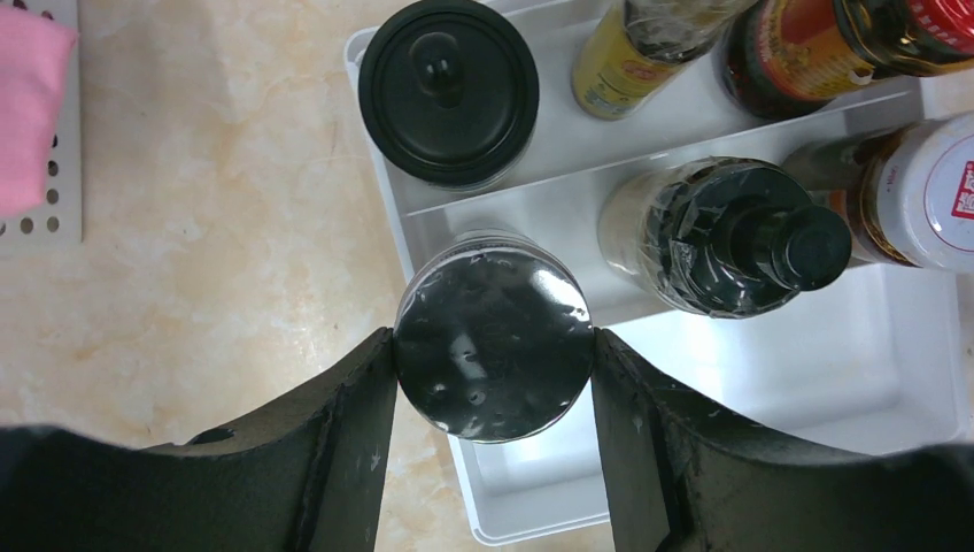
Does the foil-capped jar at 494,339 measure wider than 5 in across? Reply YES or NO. NO
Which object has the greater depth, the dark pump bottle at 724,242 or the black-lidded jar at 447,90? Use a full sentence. Between the dark pump bottle at 724,242 and the black-lidded jar at 447,90, the more distant from the lens is the dark pump bottle.
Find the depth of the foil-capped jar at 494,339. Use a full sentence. In camera coordinates, the foil-capped jar at 494,339 has a depth of 133 mm.
